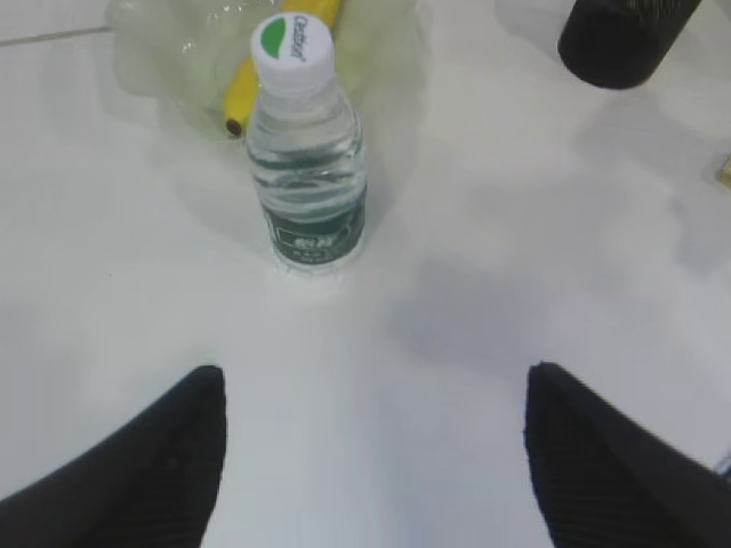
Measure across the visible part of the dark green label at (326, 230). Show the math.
Actual size ≈ 5.4 cm
Endpoints: (273, 239), (364, 224)
Size in the image = √((364 − 273)² + (239 − 224)²) = 92 px
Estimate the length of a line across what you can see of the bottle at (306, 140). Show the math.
Actual size ≈ 5.5 cm
Endpoints: (249, 154), (361, 128)
Size in the image = √((361 − 249)² + (154 − 128)²) = 115 px
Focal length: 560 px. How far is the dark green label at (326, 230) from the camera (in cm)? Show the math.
Distance = focal length × actual size ÷ size in the image = 560 × 5.4 ÷ 92 = 32.9 cm
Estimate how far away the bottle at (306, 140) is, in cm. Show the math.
Distance = focal length × actual size ÷ size in the image = 560 × 5.5 ÷ 115 = 26.8 cm
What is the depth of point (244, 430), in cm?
32.4
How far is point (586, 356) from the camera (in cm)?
34.8
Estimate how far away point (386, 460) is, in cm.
31.8
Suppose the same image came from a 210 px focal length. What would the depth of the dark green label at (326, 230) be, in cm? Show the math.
Distance = focal length × actual size ÷ size in the image = 210 × 5.4 ÷ 92 = 12.3 cm
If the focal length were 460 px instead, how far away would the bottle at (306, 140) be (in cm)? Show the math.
Distance = focal length × actual size ÷ size in the image = 460 × 5.5 ÷ 115 = 22.0 cm
